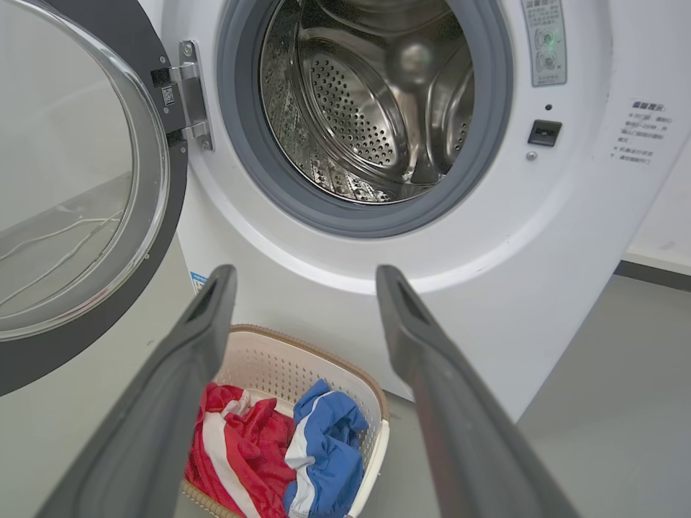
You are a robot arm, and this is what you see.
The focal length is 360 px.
Work out how far pixel column 530, row 167 is from the camera's viewpoint.
Answer: 36.1 cm.
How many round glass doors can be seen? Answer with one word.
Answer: One
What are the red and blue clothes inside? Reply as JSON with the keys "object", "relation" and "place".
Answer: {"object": "red and blue clothes", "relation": "in", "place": "basket"}
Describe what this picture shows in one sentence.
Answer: Two grey gripper fingers reach toward a white front-loading washing machine with its door open and its metal drum empty, with a basket of red and blue clothes on the floor in front of it.
